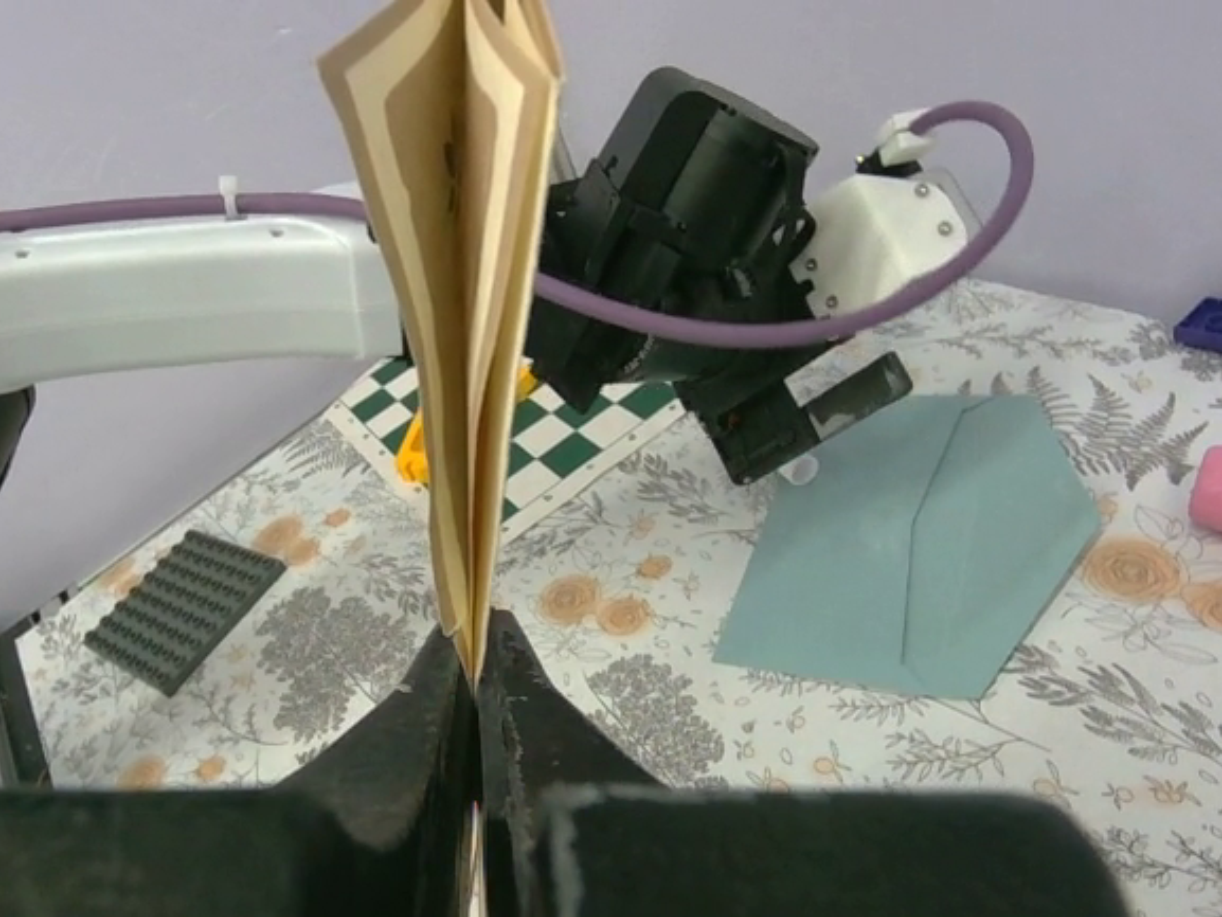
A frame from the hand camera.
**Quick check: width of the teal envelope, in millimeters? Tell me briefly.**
The estimated width of the teal envelope is 157 millimeters.

